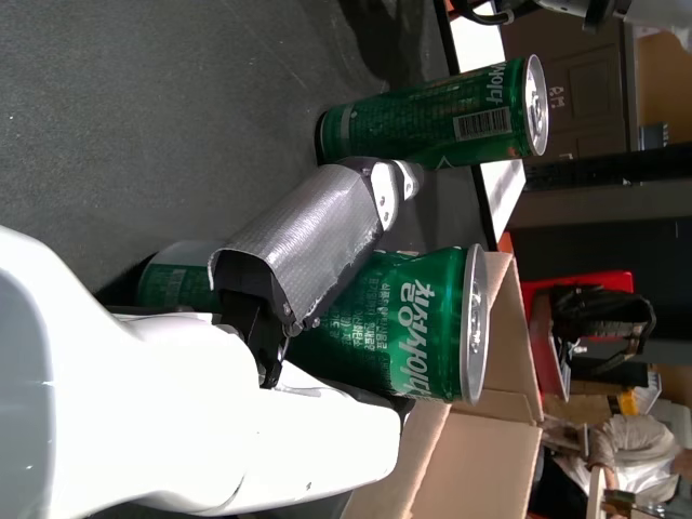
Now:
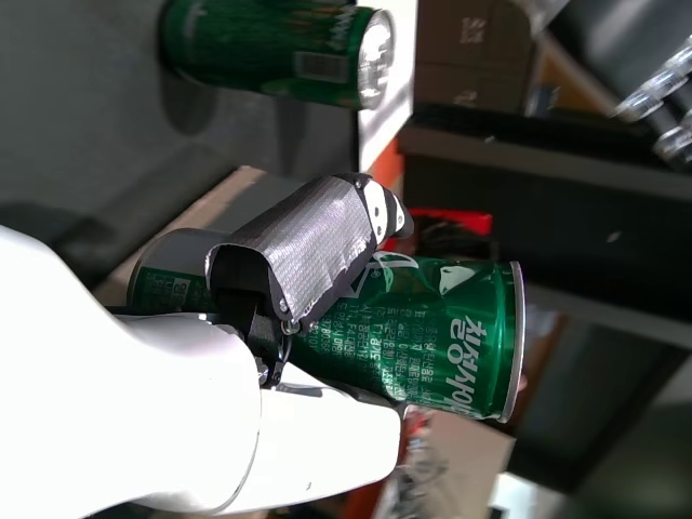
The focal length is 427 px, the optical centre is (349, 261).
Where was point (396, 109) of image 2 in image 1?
[514, 177]
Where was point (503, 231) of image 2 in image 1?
[648, 288]
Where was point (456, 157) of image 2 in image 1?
[569, 220]
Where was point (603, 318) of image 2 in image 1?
out of view
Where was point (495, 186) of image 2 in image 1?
[624, 240]
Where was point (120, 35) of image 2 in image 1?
[290, 150]
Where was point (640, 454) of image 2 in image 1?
out of view
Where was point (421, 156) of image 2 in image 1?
[530, 228]
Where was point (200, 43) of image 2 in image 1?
[356, 140]
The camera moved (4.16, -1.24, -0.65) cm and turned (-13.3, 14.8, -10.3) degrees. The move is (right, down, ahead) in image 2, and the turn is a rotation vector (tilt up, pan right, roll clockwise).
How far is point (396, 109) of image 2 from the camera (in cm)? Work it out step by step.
Same point in image 1: (514, 177)
Lens distortion: small
Corrected for the turn = (514, 177) rotated by (13.3, -14.8, 10.3) degrees = (424, 99)
Shift in x = 424 - 396 = 28 px
Pixels from centre = 424 - 349 = 75 px
Depth = (focal length · move right - pixels from centre · move ahead) / shift = (427 · 4.16 - 75 · (-0.65)) / 28 = (1776.32 - (-48.75)) / 28 = 1825.07 / 28 = 65.2 cm
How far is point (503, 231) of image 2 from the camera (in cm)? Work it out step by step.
Same point in image 1: (648, 288)
Lens distortion: small
Corrected for the turn = (648, 288) rotated by (13.3, -14.8, 10.3) degrees = (506, 229)
Shift in x = 506 - 503 = 3 px, too small to triangulate
Depth by eye ≈ 312.1 cm
